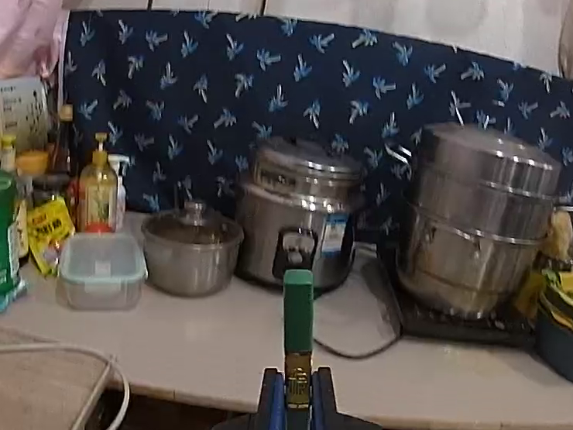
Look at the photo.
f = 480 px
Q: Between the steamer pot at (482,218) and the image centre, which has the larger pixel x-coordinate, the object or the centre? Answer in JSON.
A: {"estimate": "the object"}
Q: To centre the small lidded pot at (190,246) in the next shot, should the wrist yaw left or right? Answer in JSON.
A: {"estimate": "left"}
